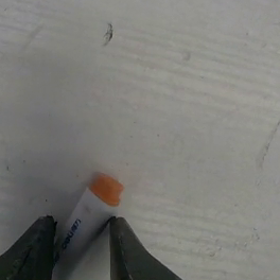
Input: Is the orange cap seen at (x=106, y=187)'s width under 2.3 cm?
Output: yep
